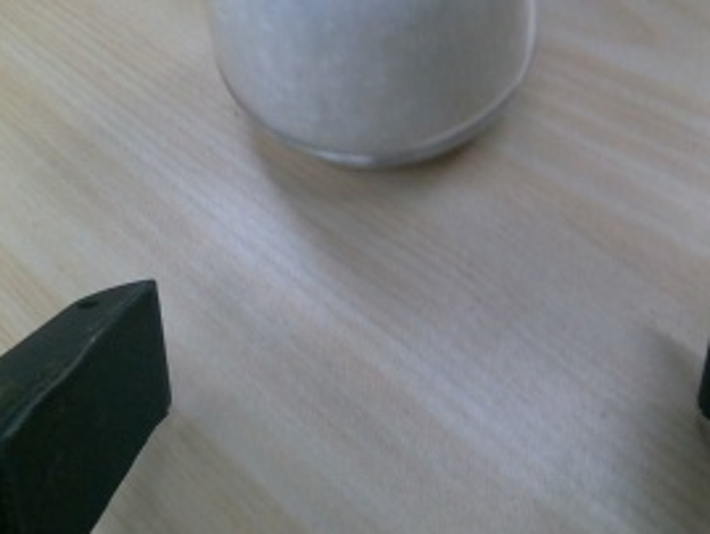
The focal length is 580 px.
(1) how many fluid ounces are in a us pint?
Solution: there are 16 fluid ounces in a us pint.
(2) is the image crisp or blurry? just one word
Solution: blurry
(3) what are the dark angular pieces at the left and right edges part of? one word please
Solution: gripper
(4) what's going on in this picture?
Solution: a pale grey round object sits on a light wood-grain surface, with black gripper fingers at the left and right edges.
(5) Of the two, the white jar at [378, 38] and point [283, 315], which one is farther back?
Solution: Comparing how far the white jar at [378, 38] and point [283, 315] are from the camera, the farther is point [283, 315].
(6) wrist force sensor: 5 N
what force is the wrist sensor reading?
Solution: the wrist force sensor reads 5 N.
